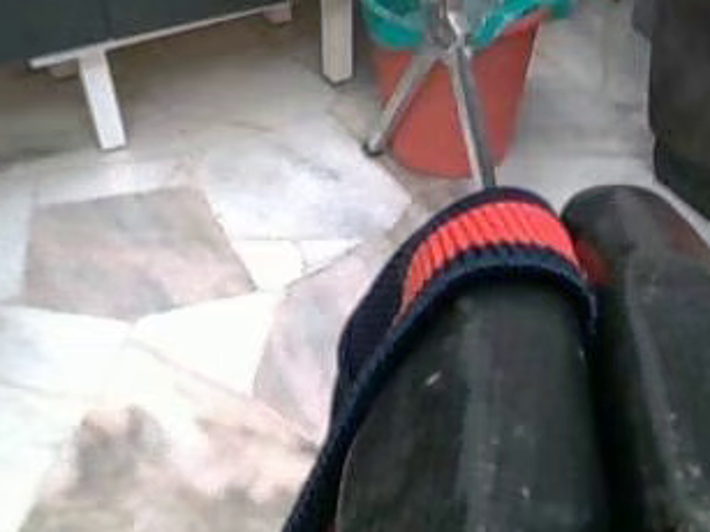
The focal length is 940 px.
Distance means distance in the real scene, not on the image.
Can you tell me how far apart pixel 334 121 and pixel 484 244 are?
4.651ft

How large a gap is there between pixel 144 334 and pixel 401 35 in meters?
0.49

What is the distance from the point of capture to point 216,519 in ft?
3.08

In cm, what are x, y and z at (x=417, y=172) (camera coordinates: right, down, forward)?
(9.3, -13.7, 136.4)

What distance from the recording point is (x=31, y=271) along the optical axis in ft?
3.99

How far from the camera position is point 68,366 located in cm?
109.3

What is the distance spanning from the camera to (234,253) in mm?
1239

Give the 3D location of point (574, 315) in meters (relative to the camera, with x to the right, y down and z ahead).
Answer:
(0.017, 0.004, 0.069)

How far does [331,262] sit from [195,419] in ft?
0.96

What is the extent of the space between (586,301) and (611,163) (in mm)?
1378

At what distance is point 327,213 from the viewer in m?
1.30

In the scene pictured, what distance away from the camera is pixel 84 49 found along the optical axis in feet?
3.99

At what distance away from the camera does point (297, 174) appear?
1366 mm

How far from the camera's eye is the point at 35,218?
50.99 inches

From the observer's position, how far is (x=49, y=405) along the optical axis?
3.444ft

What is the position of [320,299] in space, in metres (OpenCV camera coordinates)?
(-0.041, 0.042, 1.171)
